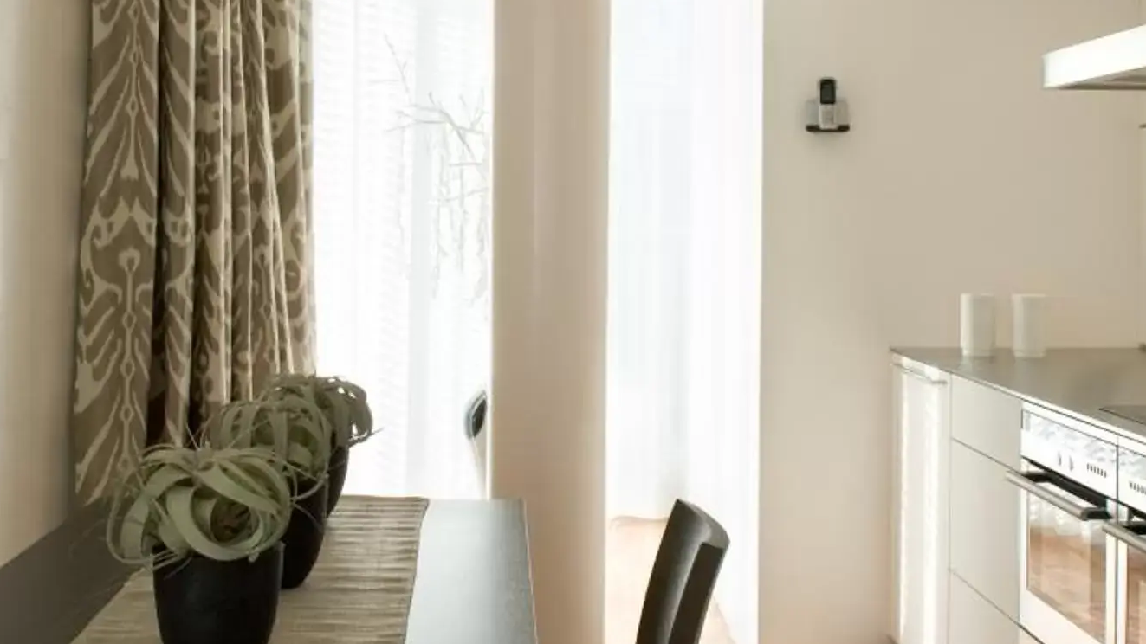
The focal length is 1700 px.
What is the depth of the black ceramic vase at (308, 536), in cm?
257.4
